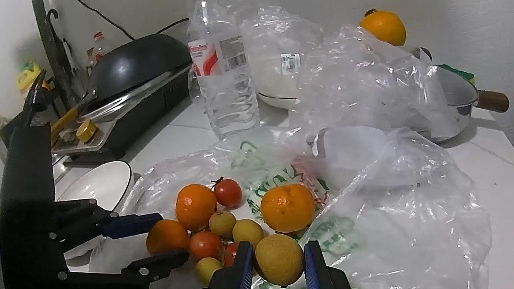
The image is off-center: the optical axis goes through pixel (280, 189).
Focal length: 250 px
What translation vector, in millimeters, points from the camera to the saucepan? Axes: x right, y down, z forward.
248, -115, 251
